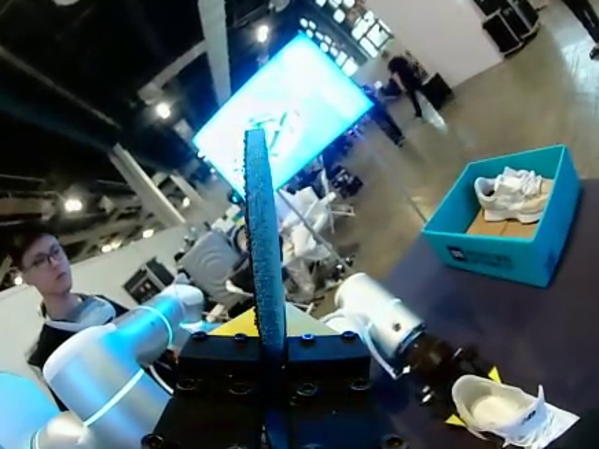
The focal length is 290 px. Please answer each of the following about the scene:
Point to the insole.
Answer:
(263, 232)

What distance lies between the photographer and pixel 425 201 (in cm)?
296.9

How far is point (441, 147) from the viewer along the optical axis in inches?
142.78

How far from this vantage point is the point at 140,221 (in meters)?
6.258

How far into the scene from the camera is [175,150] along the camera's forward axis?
6.384 m

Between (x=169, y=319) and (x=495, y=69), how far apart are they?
6197mm

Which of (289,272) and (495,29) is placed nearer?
(289,272)

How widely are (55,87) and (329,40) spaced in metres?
6.248

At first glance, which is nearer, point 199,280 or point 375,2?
point 199,280

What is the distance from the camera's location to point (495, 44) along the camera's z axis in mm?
3820

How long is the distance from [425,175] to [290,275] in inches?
82.33

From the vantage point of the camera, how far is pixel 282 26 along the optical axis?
5924mm

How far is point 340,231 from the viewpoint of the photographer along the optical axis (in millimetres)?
4188

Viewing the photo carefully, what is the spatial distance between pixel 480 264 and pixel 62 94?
554.0 centimetres

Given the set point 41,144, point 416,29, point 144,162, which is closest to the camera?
point 41,144

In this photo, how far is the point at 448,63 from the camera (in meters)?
4.905

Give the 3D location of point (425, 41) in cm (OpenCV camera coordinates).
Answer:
(279.4, -379.7, 486.2)

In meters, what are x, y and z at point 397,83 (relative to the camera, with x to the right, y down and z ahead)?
(2.405, -3.292, 6.018)
